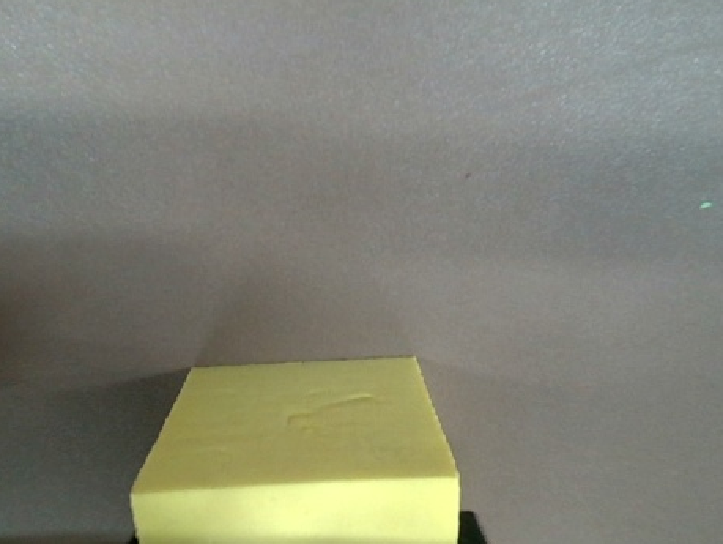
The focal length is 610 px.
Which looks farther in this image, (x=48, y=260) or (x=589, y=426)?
(x=589, y=426)

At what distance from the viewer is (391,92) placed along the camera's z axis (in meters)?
0.151

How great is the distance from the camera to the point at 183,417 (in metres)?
0.135

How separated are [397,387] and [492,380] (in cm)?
3.7

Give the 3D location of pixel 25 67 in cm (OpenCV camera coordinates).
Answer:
(-7.9, -4.8, 14.4)

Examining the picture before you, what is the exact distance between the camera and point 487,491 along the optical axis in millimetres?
180

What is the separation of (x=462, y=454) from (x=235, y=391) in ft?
0.233

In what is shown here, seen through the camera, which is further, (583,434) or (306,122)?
(583,434)

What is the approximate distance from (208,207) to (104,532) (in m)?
0.103

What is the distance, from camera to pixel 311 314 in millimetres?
163

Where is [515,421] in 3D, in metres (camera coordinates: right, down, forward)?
(0.045, 0.043, 0.175)

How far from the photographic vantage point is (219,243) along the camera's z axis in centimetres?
15.7

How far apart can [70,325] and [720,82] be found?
0.177 metres

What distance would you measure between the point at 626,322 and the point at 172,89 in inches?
5.26

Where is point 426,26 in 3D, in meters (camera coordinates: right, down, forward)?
(0.015, -0.058, 0.147)

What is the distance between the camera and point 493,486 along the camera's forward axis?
179mm

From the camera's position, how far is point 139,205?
15.4 centimetres

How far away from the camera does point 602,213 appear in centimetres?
16.1

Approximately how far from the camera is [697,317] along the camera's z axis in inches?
6.69

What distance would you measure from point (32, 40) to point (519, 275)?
132mm

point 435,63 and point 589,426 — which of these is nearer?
point 435,63
